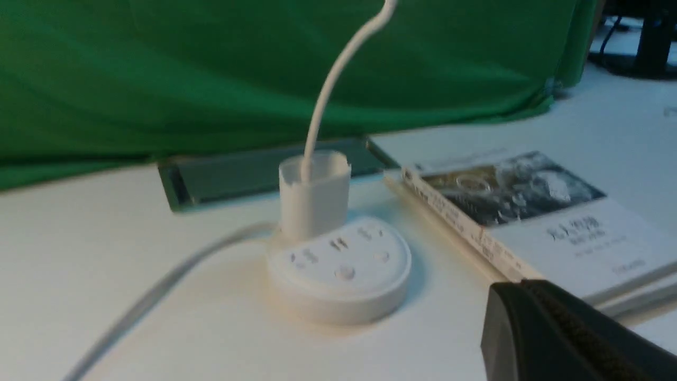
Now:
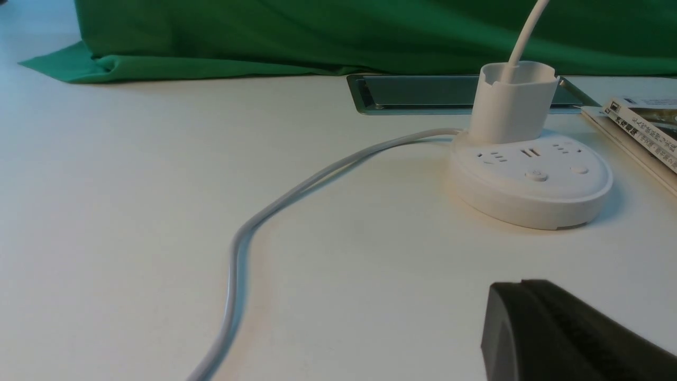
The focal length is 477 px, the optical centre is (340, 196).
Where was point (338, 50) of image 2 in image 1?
[142, 140]
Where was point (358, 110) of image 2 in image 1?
[173, 209]
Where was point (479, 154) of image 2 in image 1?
[292, 257]
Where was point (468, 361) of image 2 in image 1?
out of view
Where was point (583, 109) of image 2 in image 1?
[385, 174]
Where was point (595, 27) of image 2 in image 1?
[386, 92]
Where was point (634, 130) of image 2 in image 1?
[426, 197]
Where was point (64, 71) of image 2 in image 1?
out of view
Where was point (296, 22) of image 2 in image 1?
[88, 119]
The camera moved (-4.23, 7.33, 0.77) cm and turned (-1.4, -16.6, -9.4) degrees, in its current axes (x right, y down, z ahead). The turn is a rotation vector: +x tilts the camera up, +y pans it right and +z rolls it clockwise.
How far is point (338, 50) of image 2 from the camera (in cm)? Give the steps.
Match in image 1: (142, 140)
Lens distortion: small
Corrected for the turn = (142, 140) rotated by (1.4, 16.6, 9.4) degrees = (301, 114)
Parallax in y = 114 - 50 = 64 px
Pixels from centre = 114 - 196 = -82 px
Depth = (focal length * move down - pixels from centre * move ahead) / parallax = (477 * 7.33 - (-82) * 0.77) / 64 = (3496.41 - (-63.14)) / 64 = 3559.55 / 64 = 55.6 cm
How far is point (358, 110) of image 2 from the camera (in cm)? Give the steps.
Match in image 1: (173, 209)
Lens distortion: small
Corrected for the turn = (173, 209) rotated by (1.4, 16.6, 9.4) degrees = (318, 182)
Parallax in y = 182 - 110 = 72 px
Pixels from centre = 182 - 196 = -14 px
Depth = (focal length * move down - pixels from centre * move ahead) / parallax = (477 * 7.33 - (-14) * 0.77) / 72 = (3496.41 - (-10.78)) / 72 = 3507.19 / 72 = 48.7 cm
